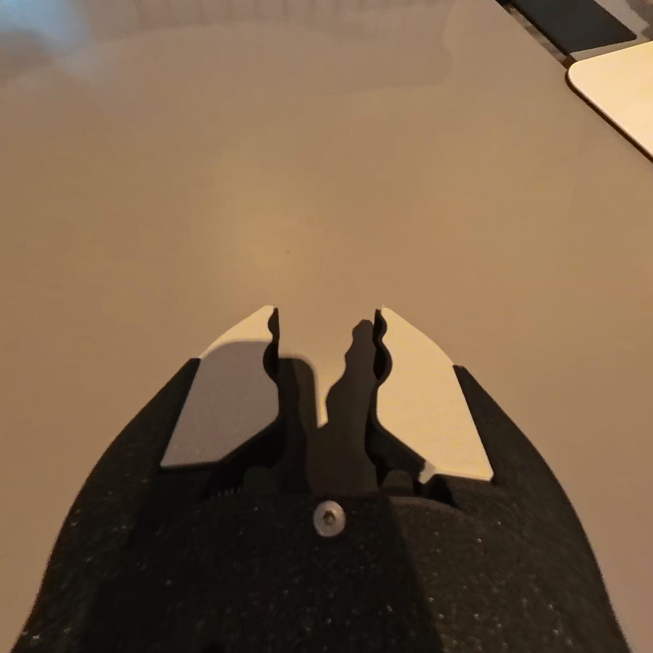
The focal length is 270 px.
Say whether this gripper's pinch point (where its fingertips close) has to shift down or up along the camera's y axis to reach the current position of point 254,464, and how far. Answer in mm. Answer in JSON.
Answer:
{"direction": "down", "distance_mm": 43}

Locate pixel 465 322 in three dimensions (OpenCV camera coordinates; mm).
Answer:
(87, -2, 171)

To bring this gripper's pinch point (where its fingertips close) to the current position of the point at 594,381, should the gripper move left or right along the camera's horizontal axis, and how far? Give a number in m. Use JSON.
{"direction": "right", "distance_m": 0.157}

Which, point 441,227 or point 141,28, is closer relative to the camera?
point 441,227

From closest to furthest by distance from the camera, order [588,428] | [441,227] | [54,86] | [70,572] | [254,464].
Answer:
1. [70,572]
2. [254,464]
3. [588,428]
4. [441,227]
5. [54,86]

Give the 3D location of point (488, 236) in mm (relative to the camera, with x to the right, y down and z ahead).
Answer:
(114, -63, 194)

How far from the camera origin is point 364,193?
203 mm

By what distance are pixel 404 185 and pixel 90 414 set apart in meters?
0.246

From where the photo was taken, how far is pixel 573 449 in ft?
0.484

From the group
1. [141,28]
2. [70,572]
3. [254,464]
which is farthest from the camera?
[141,28]

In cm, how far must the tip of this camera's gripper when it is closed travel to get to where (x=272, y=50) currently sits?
27.7

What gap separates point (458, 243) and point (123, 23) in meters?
0.370

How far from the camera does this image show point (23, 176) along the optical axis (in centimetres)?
19.4

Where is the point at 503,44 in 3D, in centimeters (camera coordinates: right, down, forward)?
(17.8, -28.3, 27.5)

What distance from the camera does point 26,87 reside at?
225mm

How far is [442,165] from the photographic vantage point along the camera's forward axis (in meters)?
0.215

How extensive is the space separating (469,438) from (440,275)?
0.439 ft

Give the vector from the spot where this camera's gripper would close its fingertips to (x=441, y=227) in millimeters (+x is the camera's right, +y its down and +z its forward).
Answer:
(81, -63, 51)

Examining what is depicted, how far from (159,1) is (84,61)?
4.32 inches

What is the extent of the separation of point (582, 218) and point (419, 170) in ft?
0.409

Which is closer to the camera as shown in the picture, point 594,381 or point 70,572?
point 70,572

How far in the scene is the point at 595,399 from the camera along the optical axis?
0.516 ft

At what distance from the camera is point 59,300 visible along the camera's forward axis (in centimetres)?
16.4

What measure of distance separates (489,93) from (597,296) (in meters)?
0.204

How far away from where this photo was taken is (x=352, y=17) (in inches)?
10.98

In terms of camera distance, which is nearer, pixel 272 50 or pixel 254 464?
pixel 254 464

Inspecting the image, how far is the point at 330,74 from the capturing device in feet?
0.810
